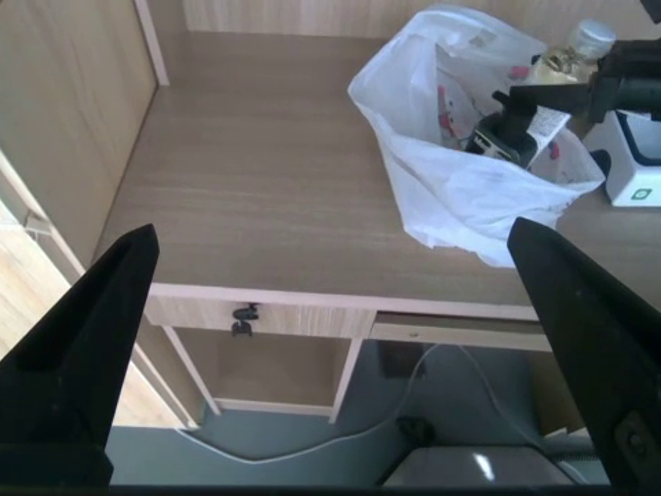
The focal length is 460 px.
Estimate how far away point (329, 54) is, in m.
0.69
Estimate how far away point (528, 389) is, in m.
1.10
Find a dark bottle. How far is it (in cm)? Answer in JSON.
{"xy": [501, 139], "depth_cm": 45.1}
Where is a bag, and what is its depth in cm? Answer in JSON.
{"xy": [456, 57], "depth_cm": 59.0}
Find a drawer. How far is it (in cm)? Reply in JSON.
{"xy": [176, 312], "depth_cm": 54.3}
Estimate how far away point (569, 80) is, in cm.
41.1
